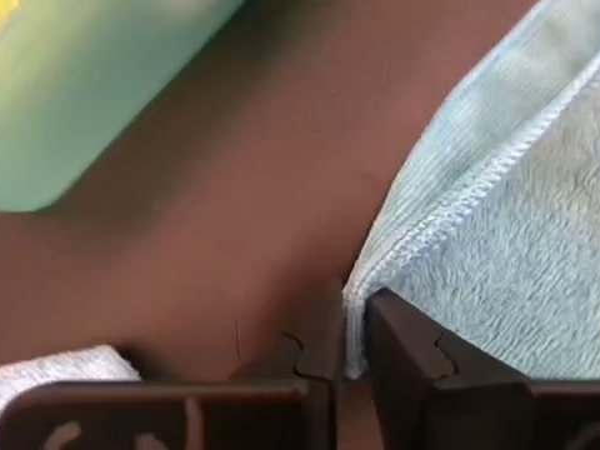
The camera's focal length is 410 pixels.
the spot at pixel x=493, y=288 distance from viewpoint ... 0.139 metres
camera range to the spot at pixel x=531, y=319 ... 0.135 metres
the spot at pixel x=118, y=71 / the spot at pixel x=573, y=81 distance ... 0.159 metres
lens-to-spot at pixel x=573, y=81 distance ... 0.143 metres
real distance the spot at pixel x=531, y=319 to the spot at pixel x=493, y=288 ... 0.016 metres
